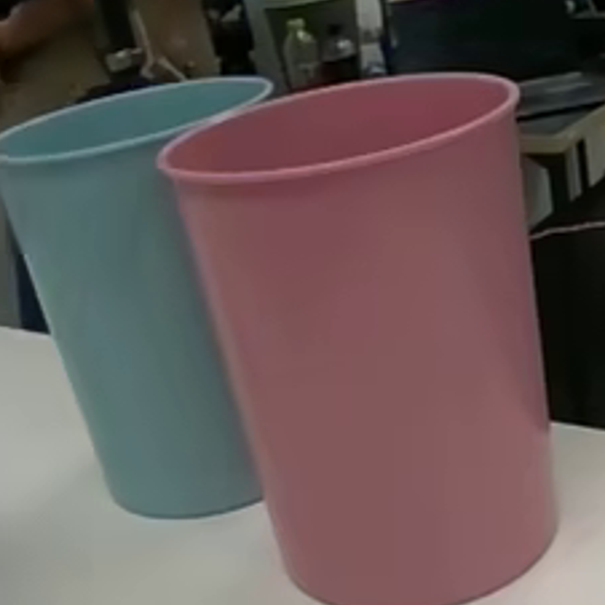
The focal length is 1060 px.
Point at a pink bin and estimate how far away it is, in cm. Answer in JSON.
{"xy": [373, 306], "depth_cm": 42.8}
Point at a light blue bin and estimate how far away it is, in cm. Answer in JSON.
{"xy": [111, 261], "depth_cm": 53.9}
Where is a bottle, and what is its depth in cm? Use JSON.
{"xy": [301, 62], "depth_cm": 163.2}
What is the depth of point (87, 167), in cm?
51.3
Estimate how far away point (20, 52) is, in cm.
146.7
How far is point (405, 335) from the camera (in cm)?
43.6
